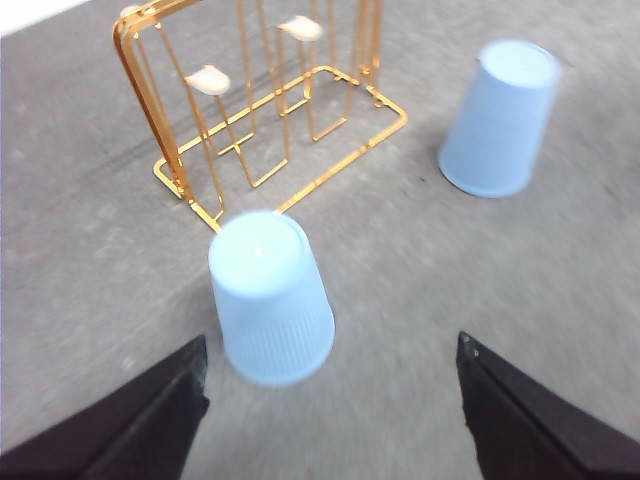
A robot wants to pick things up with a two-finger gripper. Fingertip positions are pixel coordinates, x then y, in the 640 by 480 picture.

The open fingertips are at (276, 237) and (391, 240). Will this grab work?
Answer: No

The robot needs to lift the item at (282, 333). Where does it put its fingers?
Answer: [[199, 306], [332, 269]]

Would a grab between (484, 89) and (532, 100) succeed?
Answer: No

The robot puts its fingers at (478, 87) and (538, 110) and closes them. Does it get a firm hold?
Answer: No

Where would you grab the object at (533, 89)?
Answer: [[452, 90], [561, 118]]

